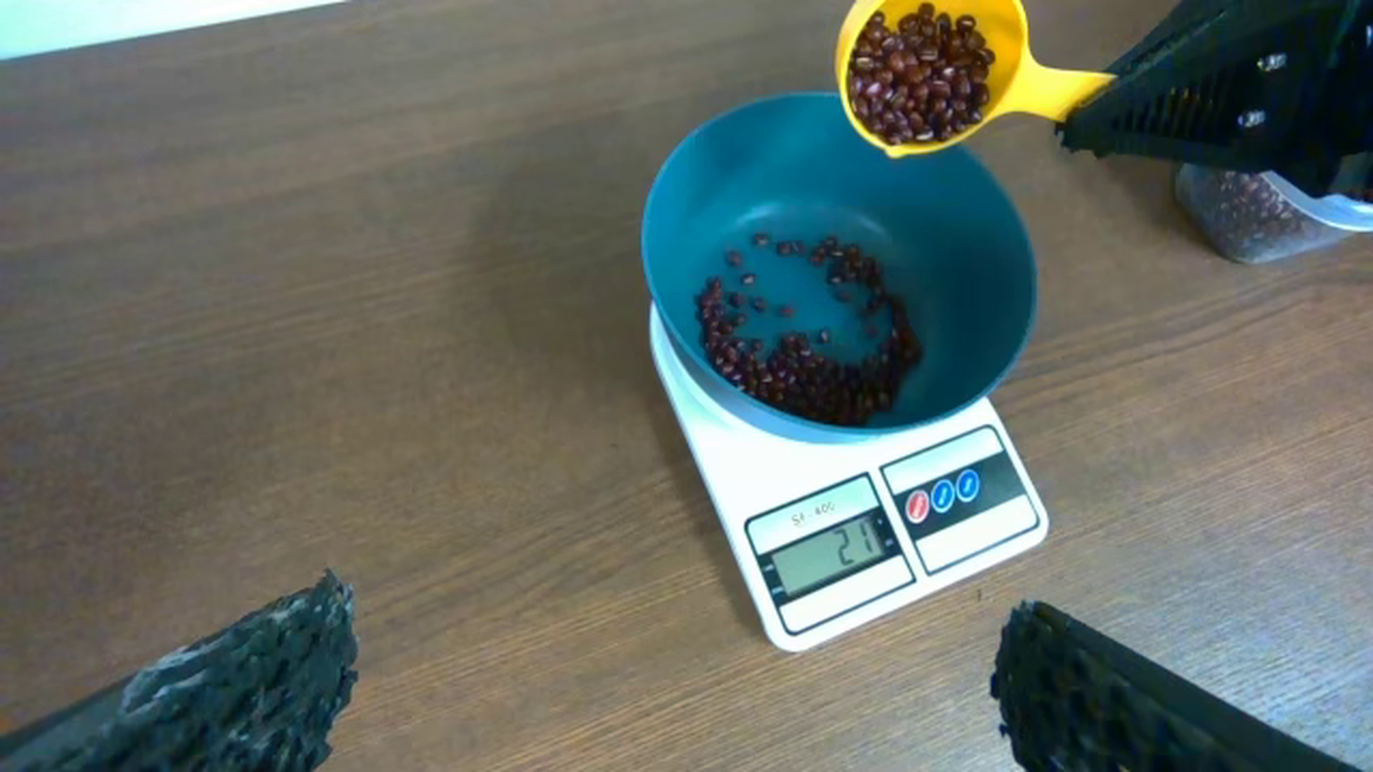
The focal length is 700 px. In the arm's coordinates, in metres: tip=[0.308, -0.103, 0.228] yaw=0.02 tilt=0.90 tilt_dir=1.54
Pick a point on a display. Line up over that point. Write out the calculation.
Display: at (842, 547)
Where the gripper would land: (649, 692)
Gap right in the image ≈ 0.088 m
Gap up in the image ≈ 0.063 m
Image right, in the arm's axes = (cos(yaw), sin(yaw)) = (cos(0.02), sin(0.02)) = (1.000, 0.020)
Image up, in the arm's axes = (-sin(yaw), cos(yaw)) = (-0.020, 1.000)
Move = gap right × image right + gap up × image up = 0.088 × (1.000, 0.020) + 0.063 × (-0.020, 1.000) = (0.087, 0.065) m
Goal = tip + move = (0.308, -0.103) + (0.087, 0.065) = (0.395, -0.038) m
Length of the move = √(0.087² + 0.065²) = 0.109 m
Already lined up (within 0.02 m)? 0.109 ≥ 0.02, so no
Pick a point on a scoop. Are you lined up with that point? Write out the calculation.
Scoop: at (1037, 88)
Where the gripper would land: (649, 692)
Gap right in the image ≈ 0.133 m
Gap up in the image ≈ 0.198 m
Image right, in the arm's axes = (cos(yaw), sin(yaw)) = (cos(0.02), sin(0.02)) = (1.000, 0.020)
Image up, in the arm's axes = (-sin(yaw), cos(yaw)) = (-0.020, 1.000)
Move = gap right × image right + gap up × image up = 0.133 × (1.000, 0.020) + 0.198 × (-0.020, 1.000) = (0.129, 0.201) m
Goal = tip + move = (0.308, -0.103) + (0.129, 0.201) = (0.437, 0.098) m
Length of the move = √(0.129² + 0.201²) = 0.239 m
Lined up (within 0.02 m)? 0.239 ≥ 0.02, so no
